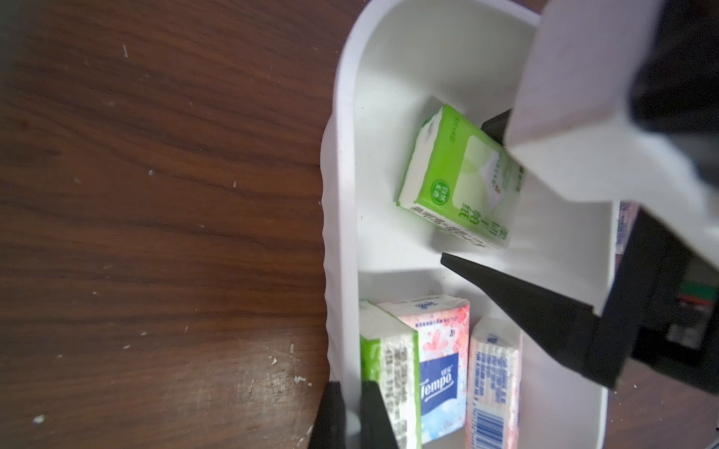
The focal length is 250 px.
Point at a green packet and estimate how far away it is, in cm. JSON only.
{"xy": [463, 178], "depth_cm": 13.6}
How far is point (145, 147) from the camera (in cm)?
10.7
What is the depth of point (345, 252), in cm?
8.1
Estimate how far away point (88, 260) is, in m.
0.10
